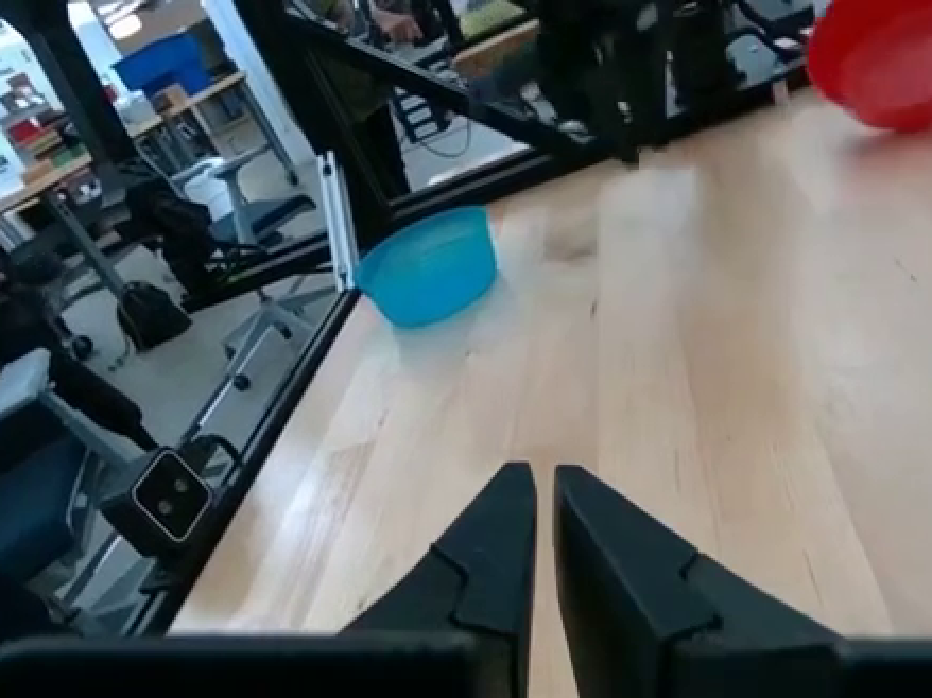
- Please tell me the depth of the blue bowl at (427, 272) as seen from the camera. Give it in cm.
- 51.3 cm
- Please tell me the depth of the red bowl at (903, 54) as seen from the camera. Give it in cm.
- 44.4 cm
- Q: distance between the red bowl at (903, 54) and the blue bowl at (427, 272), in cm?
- 34.8 cm
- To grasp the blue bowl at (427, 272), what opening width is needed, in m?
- 0.100 m
